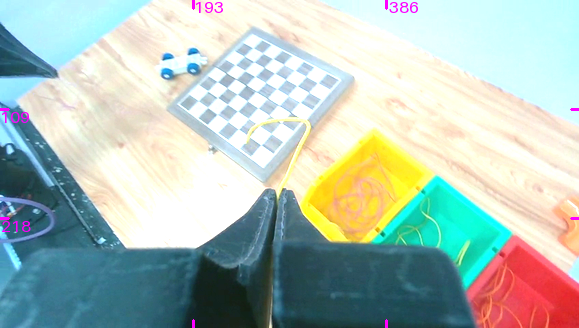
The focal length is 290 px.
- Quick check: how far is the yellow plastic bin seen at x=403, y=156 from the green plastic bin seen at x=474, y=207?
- approximately 4.7 inches
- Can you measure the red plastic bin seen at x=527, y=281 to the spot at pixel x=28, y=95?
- approximately 43.5 inches
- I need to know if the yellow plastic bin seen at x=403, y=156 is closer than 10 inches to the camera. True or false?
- false
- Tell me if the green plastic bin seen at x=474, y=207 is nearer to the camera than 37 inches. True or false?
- true
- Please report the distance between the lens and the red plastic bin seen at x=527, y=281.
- approximately 16.0 inches
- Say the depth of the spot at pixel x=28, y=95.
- approximately 29.2 inches
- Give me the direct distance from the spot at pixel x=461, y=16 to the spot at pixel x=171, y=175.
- approximately 24.5 inches
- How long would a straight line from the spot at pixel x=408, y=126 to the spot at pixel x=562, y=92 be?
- approximately 9.9 inches
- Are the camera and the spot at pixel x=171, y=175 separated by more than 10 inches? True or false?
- true
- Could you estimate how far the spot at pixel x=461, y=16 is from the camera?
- approximately 20.7 inches
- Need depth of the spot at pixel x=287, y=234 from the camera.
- approximately 3.5 inches
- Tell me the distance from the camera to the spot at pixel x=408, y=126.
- approximately 22.0 inches
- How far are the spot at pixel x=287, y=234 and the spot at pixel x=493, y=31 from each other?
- approximately 23.8 inches
